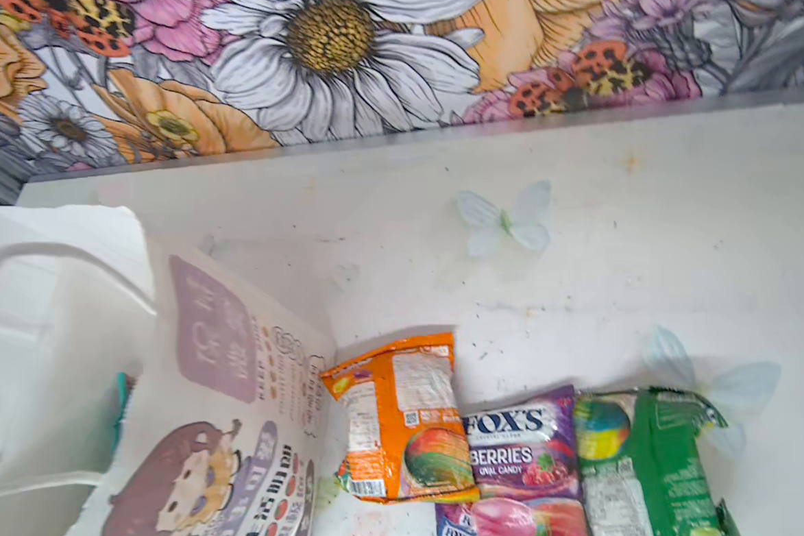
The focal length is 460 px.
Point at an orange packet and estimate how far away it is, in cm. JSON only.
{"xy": [407, 450], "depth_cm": 38.7}
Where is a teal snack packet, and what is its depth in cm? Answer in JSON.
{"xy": [635, 430], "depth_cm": 35.4}
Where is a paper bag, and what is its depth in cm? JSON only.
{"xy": [178, 334], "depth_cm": 23.7}
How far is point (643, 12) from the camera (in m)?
0.44
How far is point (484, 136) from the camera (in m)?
0.55
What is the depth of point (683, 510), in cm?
31.0
